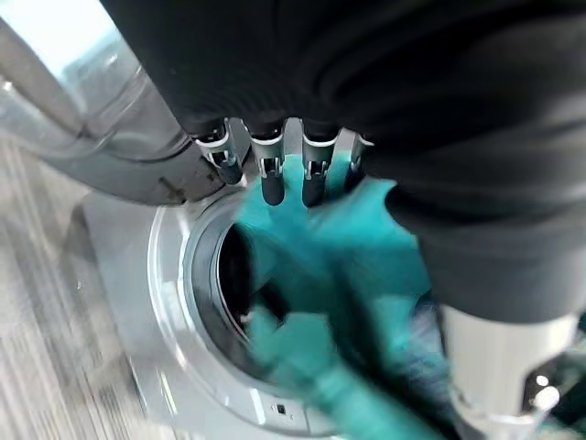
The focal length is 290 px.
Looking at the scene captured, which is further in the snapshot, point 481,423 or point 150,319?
point 150,319

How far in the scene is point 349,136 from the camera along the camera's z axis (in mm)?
322

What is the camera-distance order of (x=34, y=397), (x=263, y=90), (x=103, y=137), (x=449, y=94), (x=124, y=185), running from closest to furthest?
(x=449, y=94), (x=263, y=90), (x=103, y=137), (x=124, y=185), (x=34, y=397)

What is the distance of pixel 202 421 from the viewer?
55.9cm

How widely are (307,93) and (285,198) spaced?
139 millimetres

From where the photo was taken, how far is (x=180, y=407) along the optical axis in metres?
0.579

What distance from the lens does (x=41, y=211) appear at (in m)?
0.554

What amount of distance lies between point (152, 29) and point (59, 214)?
0.687 meters

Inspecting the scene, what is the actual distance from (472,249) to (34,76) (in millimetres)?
420

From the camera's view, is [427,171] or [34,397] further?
[34,397]

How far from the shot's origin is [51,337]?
0.532m

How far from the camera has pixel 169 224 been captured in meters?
0.482

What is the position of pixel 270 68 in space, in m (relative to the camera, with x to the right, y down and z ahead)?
(-0.007, -0.039, 0.066)

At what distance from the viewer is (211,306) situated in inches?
20.22

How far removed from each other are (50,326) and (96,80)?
48.4 centimetres

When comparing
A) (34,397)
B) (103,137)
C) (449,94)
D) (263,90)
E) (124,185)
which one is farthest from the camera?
(34,397)

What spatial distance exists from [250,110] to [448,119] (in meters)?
0.053

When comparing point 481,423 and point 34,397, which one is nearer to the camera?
point 481,423

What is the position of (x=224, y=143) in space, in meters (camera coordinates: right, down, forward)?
(-0.033, -0.042, 0.126)

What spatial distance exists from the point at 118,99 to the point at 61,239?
417 millimetres

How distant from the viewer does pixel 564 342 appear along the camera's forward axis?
67mm

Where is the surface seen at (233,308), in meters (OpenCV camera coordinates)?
(-0.120, 0.129, 0.515)

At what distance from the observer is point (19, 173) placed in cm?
53.7
